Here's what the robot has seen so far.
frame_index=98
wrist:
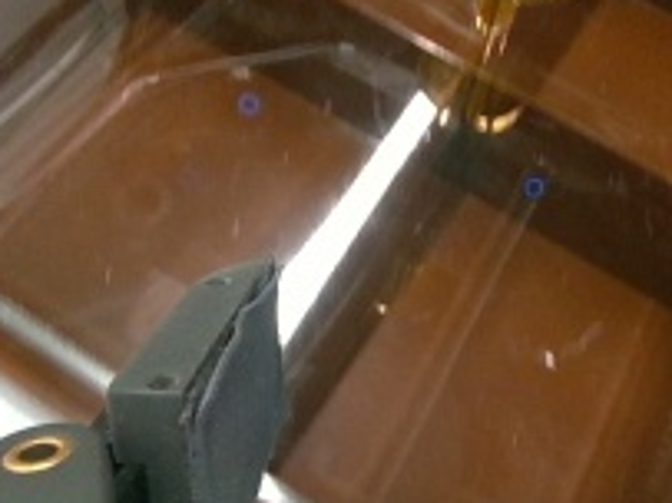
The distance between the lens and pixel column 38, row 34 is 236 mm.
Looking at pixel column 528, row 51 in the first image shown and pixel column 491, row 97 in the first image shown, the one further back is pixel column 528, row 51 in the first image shown.
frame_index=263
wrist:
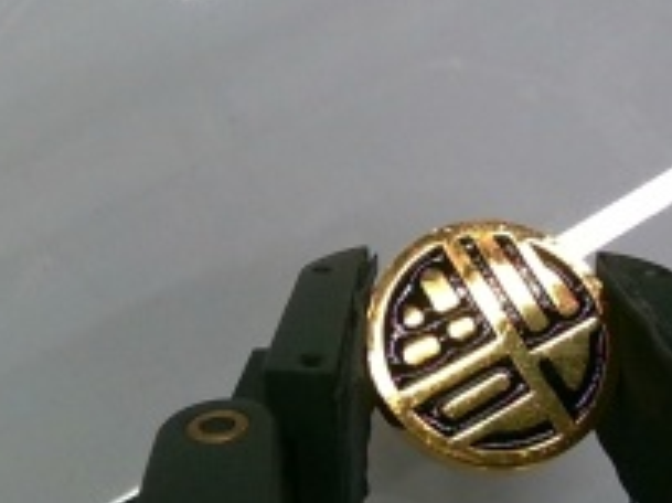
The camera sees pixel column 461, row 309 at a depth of 90 mm.
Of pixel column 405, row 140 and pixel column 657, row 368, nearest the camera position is pixel column 657, row 368.
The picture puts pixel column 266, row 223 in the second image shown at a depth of 139 mm.
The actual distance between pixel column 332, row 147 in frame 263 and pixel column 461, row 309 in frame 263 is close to 65 mm.
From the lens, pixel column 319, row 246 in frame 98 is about 217 mm away.
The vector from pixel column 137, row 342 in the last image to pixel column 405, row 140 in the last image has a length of 64 mm.
